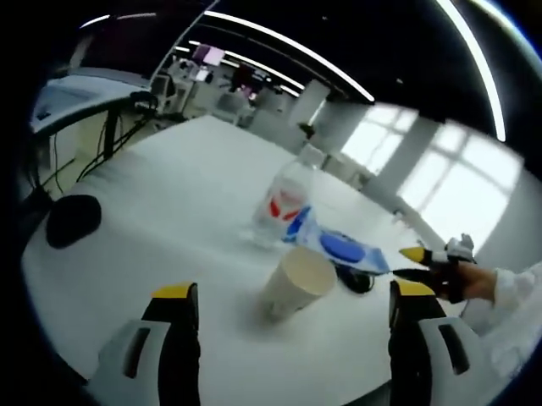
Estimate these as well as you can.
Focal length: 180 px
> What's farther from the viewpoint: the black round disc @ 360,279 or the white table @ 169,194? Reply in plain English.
The black round disc is deeper.
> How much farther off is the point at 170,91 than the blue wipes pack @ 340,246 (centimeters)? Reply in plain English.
That's about 126.0 cm.
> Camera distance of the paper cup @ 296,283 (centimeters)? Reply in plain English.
Looks like 15.8 cm.
